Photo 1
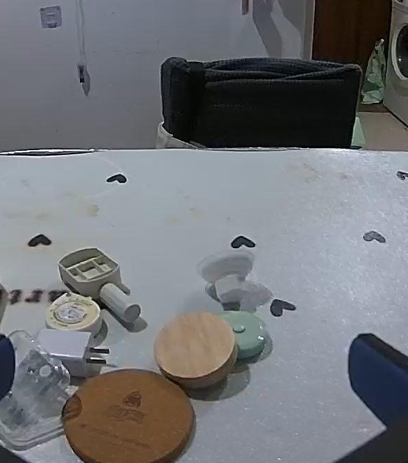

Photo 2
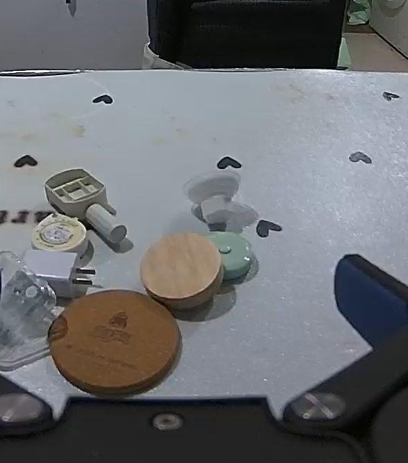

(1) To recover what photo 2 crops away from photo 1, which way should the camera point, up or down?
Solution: up
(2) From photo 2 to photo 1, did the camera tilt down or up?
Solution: up
